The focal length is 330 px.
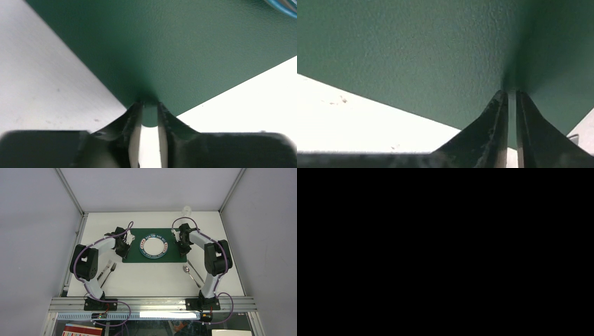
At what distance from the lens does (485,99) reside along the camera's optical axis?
0.540 ft

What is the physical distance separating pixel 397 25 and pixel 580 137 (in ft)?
0.354

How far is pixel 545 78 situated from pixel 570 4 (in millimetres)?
40

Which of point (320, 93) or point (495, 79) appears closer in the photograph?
point (495, 79)

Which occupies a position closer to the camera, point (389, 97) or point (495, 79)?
point (495, 79)

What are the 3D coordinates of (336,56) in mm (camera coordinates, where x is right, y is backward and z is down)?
(-50, -170, -13)

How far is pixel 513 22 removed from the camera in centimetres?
12.9

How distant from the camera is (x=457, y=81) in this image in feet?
0.527

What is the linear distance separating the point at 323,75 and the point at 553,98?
0.377 feet

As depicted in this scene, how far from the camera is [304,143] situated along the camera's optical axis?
23.1 cm

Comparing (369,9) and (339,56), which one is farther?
(339,56)

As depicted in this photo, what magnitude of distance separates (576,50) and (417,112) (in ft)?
0.300

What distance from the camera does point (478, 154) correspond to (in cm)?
8.0

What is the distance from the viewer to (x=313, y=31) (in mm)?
161

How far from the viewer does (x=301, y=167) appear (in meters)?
0.038

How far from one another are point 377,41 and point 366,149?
0.293 ft

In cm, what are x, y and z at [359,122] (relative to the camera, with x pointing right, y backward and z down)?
(-4.6, -20.1, 2.1)

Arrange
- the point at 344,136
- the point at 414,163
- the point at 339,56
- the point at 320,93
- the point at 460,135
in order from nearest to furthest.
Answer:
1. the point at 414,163
2. the point at 460,135
3. the point at 339,56
4. the point at 320,93
5. the point at 344,136

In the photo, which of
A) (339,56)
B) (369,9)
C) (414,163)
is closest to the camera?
(414,163)

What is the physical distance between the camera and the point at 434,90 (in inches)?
6.65

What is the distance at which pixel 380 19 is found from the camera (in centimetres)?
14.7

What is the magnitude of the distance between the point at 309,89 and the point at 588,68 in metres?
0.143

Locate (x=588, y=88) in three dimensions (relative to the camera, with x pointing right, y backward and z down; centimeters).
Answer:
(6.5, -14.3, 0.2)
